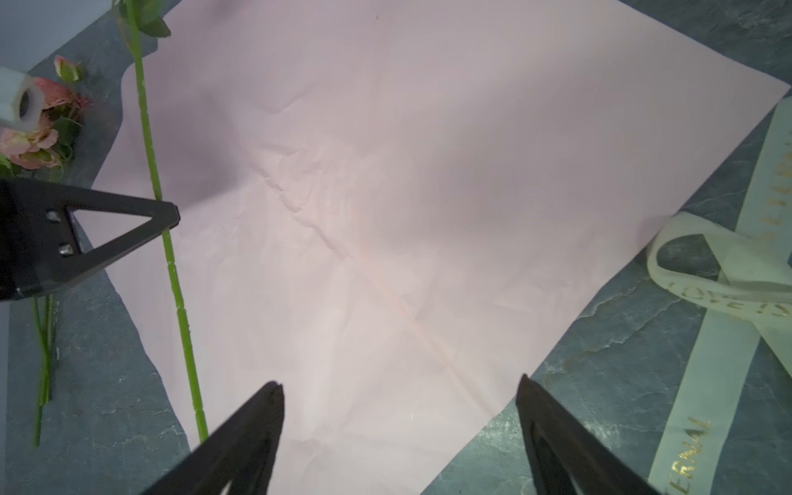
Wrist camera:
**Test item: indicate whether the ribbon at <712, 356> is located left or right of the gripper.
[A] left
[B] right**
[B]

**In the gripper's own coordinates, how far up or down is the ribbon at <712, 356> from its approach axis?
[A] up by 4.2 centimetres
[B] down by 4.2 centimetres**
[B]

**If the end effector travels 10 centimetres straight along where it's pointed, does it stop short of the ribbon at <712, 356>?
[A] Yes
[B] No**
[B]

